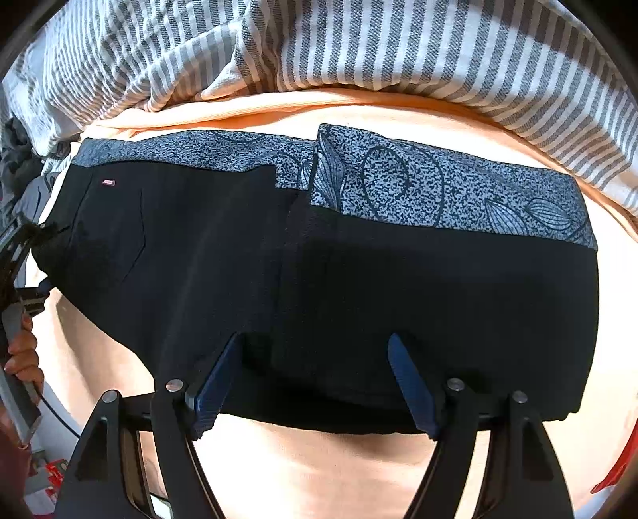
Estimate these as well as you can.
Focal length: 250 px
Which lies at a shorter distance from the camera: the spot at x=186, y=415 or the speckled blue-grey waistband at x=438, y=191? spot at x=186, y=415
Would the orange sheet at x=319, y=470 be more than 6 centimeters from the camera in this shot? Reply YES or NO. YES.
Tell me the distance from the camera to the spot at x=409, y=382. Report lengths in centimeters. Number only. 8.2
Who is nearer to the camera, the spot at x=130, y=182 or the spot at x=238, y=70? spot at x=238, y=70
